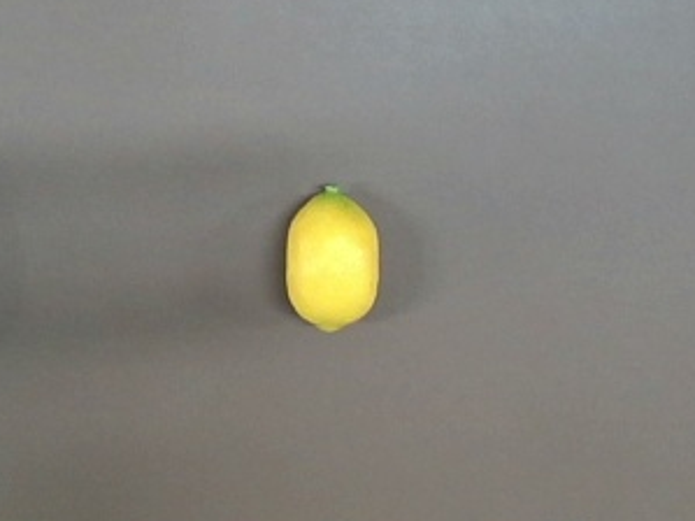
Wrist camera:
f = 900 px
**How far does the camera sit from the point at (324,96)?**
Approximately 58.6 cm

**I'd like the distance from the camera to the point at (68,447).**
Approximately 64.8 cm

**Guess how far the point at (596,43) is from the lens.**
Approximately 57.6 cm

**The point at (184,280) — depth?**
Approximately 61.7 cm

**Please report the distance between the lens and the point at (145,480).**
Approximately 65.4 cm

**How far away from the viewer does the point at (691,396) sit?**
Approximately 63.6 cm

